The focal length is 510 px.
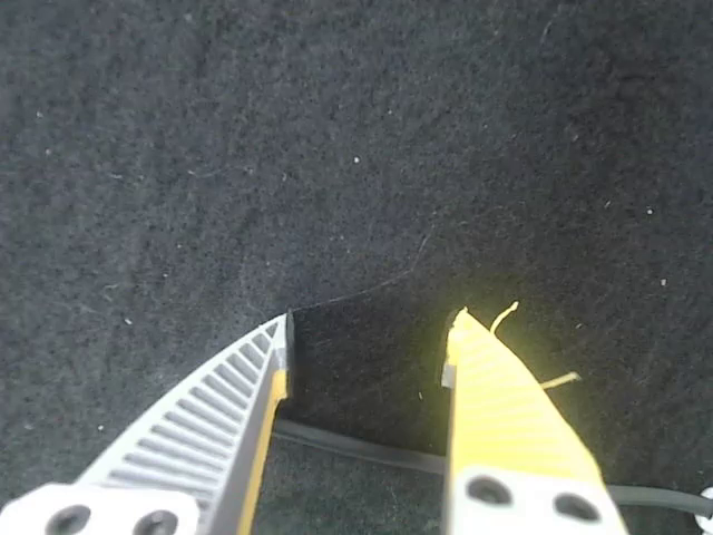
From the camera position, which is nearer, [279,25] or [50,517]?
[50,517]

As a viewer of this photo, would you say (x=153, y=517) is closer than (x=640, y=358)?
Yes

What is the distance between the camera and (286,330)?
0.377ft

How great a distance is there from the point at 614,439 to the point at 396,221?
0.082 m

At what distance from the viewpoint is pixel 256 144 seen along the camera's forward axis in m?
0.113

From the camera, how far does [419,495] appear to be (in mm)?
130

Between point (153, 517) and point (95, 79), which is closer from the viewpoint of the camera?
point (153, 517)

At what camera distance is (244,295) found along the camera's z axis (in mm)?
118

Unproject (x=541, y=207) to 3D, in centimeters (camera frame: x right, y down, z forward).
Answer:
(4.7, -1.2, 12.0)

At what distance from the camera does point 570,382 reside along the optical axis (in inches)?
5.04

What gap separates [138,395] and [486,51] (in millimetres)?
112

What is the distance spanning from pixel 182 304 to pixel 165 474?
0.047m

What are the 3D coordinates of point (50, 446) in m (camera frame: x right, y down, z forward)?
(-0.070, 0.044, 0.122)

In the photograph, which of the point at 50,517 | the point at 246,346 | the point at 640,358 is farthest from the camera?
the point at 640,358

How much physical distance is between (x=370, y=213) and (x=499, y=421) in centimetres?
5.3

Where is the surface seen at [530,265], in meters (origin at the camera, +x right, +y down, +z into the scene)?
(0.045, 0.001, 0.122)

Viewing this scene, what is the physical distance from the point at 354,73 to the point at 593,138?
0.058m

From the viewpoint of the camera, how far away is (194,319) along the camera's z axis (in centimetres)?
11.8

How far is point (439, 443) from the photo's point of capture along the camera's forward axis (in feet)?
0.419

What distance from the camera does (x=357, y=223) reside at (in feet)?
0.384

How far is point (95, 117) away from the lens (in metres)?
0.110

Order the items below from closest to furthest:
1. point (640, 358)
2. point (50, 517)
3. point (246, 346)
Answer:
point (50, 517) < point (246, 346) < point (640, 358)

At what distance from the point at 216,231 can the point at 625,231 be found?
97 mm
